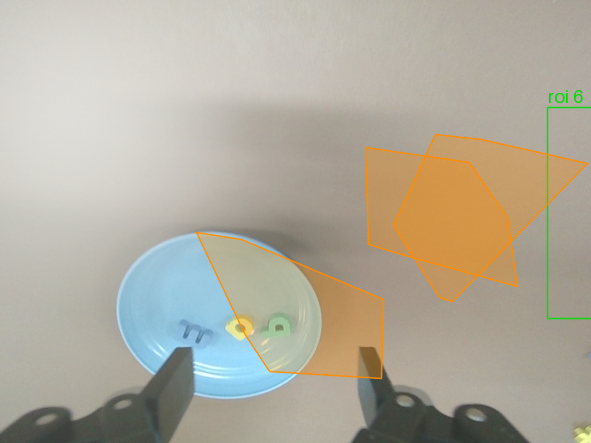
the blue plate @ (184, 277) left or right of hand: left
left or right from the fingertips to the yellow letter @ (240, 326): left
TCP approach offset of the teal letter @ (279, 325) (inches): 8.0
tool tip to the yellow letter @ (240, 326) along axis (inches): 8.0
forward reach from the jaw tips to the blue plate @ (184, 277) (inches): 7.3
